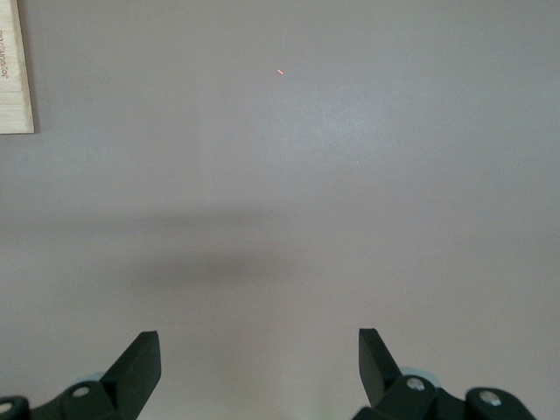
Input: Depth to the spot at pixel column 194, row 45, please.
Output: 21.2 inches or so.
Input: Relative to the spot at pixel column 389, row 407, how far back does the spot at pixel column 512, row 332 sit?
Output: Estimated 20.7 inches.
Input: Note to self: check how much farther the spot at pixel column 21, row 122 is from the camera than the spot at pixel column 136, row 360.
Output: Approximately 16.3 inches.
